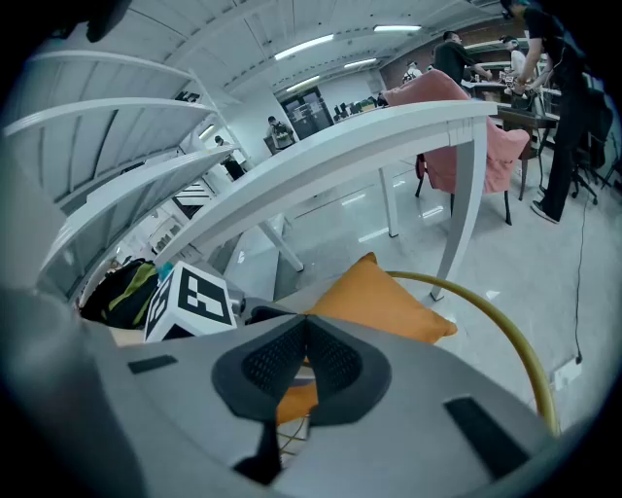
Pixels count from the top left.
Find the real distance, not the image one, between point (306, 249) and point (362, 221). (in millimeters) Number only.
511
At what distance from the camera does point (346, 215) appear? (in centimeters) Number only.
129.7
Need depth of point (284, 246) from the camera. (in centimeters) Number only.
93.4
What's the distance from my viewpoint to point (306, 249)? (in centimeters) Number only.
121.2
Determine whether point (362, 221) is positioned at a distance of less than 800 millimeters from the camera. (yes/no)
No.
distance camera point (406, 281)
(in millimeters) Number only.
646
